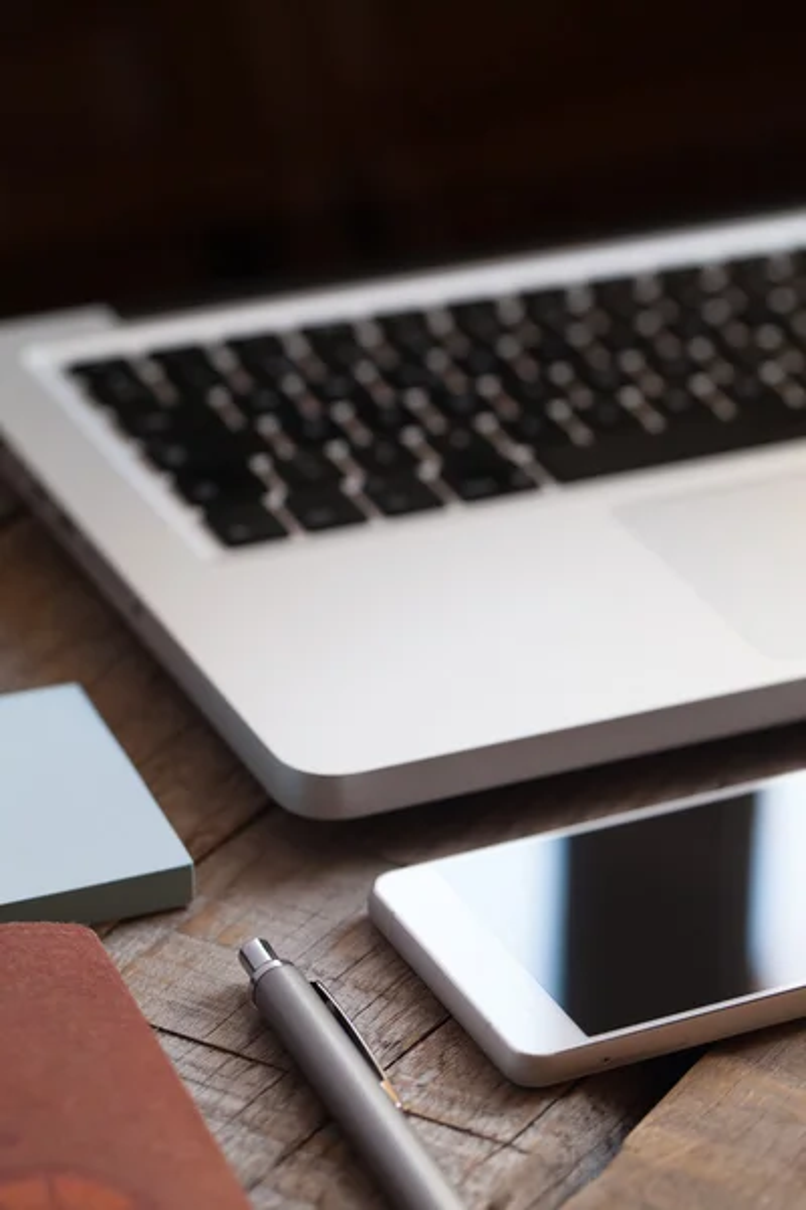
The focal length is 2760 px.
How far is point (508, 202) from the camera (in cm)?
75.4
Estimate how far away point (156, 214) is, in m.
0.72
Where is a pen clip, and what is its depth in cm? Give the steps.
Position in the image: (355, 1039)
Edge pixels: (313, 979), (401, 1108)
Apparent span = sqrt((401 - 313)^2 + (1108 - 979)^2) = 156 px
Real span: about 2.8 cm
Depth = focal length * real span / apparent span = 2760 * 2.8 / 156 = 49.5 cm
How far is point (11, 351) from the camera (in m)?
0.70
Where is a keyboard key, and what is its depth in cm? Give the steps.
Position in the image: (202, 450)
Edge pixels: (146, 454), (264, 446)
Apparent span = sqrt((264 - 146)^2 + (454 - 446)^2) = 118 px
Real span: about 2.8 cm
Depth = focal length * real span / apparent span = 2760 * 2.8 / 118 = 65.5 cm
